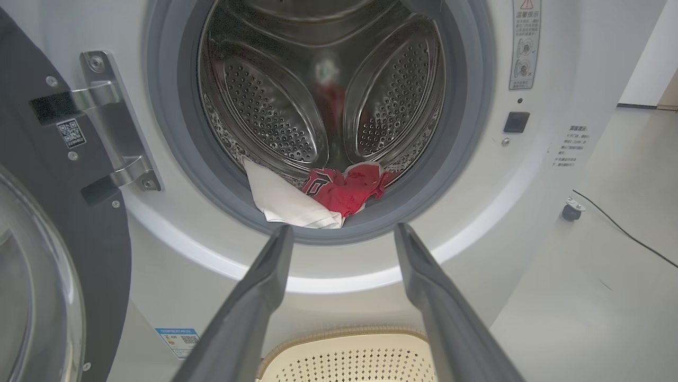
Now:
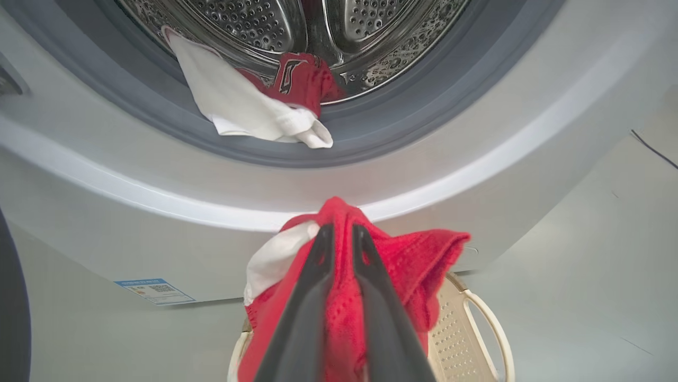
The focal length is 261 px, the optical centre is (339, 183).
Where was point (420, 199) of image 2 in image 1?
[397, 273]
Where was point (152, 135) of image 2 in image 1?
[226, 219]
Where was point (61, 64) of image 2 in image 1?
[191, 179]
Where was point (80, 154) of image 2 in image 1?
[179, 228]
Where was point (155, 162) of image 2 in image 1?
[222, 236]
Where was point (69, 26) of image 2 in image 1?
[202, 162]
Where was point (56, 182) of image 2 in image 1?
[161, 244]
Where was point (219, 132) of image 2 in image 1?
[267, 220]
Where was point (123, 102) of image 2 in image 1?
[216, 200]
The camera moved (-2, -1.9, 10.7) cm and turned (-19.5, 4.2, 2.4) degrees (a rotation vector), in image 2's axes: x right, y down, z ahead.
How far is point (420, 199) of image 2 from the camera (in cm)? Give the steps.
Same point in image 1: (397, 273)
Lens distortion: small
With the camera's turn undone = (397, 273) rotated by (19.5, -4.2, -2.4) degrees = (376, 178)
Parallax in x = 376 - 420 = -44 px
Pixels from centre = 376 - 339 = 37 px
Depth = (focal length × move right - pixels from centre × move ahead) / parallax = (261 × (-2) - 37 × 10.7) / (-44) = (-522 - 395.9) / (-44) = -917.9 / (-44) = 20.9 cm
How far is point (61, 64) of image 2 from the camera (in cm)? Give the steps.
Same point in image 1: (191, 179)
Lens distortion: too large to triangulate
Estimated depth ≈ 13.8 cm
